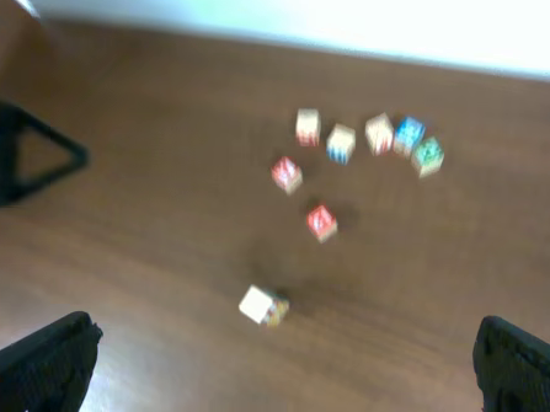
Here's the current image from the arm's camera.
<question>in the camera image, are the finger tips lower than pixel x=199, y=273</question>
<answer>yes</answer>
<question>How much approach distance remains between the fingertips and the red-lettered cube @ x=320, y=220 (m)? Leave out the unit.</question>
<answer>0.394</answer>
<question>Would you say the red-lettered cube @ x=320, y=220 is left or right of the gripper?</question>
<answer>right</answer>
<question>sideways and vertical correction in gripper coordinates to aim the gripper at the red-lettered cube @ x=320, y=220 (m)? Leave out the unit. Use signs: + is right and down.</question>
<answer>0.047, 0.187</answer>
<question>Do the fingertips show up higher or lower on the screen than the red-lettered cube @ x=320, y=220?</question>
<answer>lower</answer>
